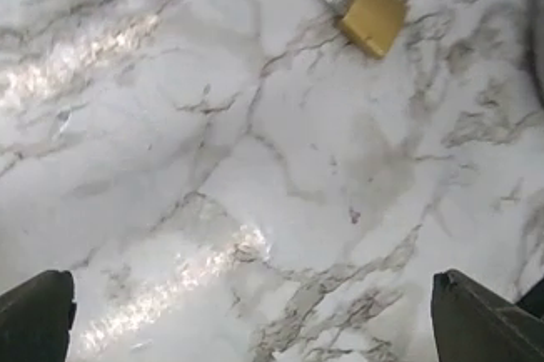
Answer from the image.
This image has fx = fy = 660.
The small brass padlock lies ahead of the gripper tips, along the gripper axis, by 21.4 cm.
The left/right gap between the gripper fingers and the small brass padlock measures 5.5 cm right.
